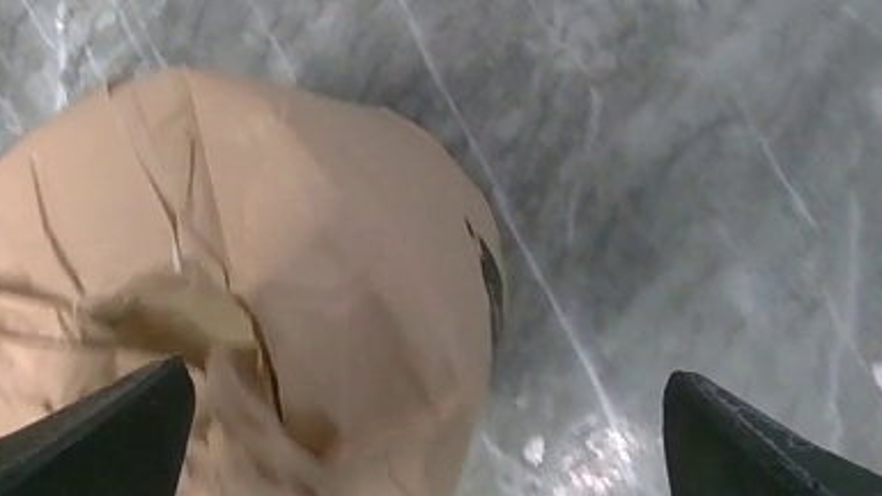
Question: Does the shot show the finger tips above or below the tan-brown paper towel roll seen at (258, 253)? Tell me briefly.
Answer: In the shot, the finger tips are below the tan-brown paper towel roll seen at (258, 253).

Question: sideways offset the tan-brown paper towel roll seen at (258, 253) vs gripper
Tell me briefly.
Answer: Estimate: 2.8 centimetres to the left.

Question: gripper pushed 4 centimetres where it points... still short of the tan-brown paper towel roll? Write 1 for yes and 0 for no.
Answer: 0

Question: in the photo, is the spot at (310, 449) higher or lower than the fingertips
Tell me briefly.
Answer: In the photo, the spot at (310, 449) appears lower than the fingertips.

